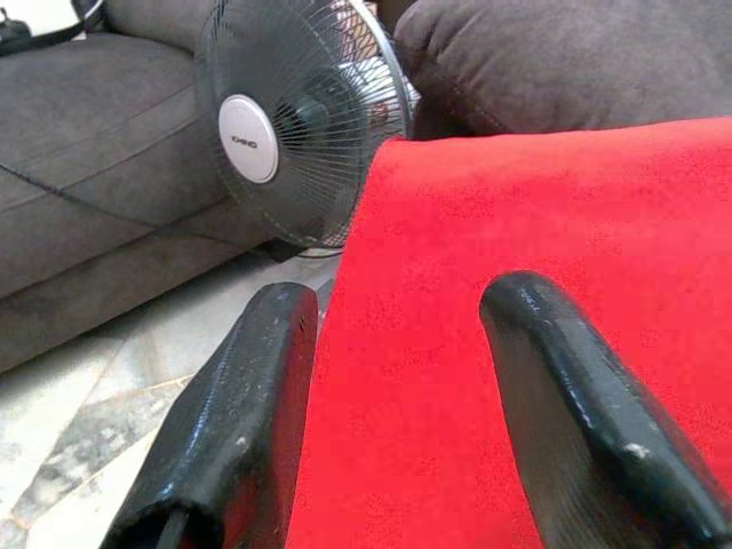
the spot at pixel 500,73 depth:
13 inches
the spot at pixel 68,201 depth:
24 inches
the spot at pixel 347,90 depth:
20 inches
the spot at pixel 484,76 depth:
13 inches
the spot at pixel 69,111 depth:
24 inches
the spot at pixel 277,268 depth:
38 inches
